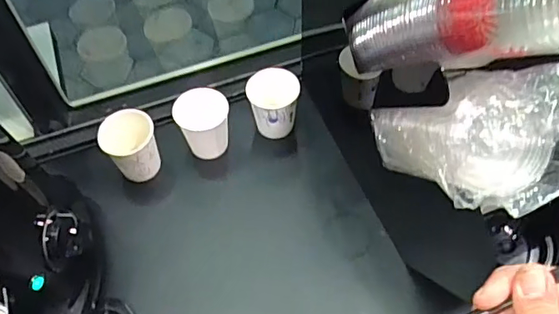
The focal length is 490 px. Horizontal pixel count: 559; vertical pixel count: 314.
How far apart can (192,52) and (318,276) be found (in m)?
0.390

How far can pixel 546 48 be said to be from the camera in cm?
34.9

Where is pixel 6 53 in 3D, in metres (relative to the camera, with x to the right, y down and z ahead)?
(-0.334, -0.127, 0.603)

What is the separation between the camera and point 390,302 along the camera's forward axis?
1.829 feet

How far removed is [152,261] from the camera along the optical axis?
598mm

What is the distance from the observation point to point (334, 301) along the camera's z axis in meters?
0.569

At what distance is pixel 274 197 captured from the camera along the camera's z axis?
25.69 inches

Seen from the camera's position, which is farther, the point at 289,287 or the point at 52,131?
the point at 52,131

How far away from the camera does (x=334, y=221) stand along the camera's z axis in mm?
620

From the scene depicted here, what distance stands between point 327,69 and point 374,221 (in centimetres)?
23.5

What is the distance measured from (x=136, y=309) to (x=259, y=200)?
200 millimetres

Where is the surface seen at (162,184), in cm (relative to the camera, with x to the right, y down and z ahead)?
(-15.7, 3.8, 66.3)

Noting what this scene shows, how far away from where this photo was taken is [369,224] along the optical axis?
61.2cm

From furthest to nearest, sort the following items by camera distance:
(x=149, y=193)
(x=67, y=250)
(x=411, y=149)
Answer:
(x=149, y=193)
(x=67, y=250)
(x=411, y=149)

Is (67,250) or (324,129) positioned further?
(324,129)

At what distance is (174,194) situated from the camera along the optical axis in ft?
2.155

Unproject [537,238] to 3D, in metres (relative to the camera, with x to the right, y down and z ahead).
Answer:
(0.248, 0.078, 0.473)

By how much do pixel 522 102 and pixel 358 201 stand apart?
0.302 metres

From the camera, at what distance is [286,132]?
0.692m

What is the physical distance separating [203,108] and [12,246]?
27.3 centimetres

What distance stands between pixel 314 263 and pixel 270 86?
23.3 cm

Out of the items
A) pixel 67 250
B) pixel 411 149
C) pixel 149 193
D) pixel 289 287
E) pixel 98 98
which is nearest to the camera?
pixel 411 149

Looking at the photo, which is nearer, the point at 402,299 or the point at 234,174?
the point at 402,299
